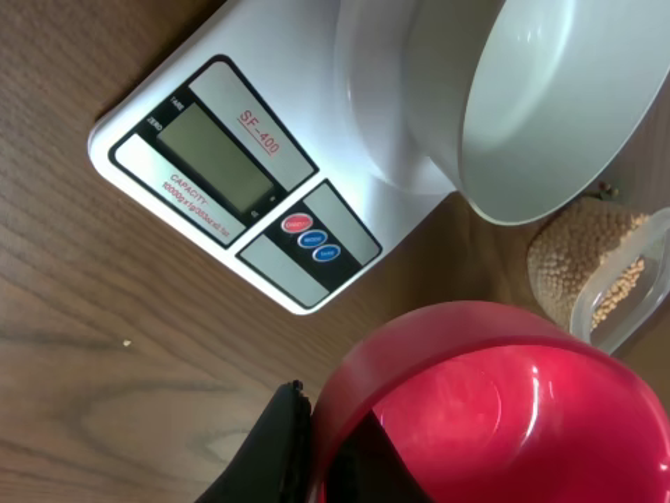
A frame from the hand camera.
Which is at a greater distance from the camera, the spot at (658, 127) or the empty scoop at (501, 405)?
the spot at (658, 127)
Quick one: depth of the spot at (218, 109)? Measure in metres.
0.163 m
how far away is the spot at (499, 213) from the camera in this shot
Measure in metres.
0.187 m
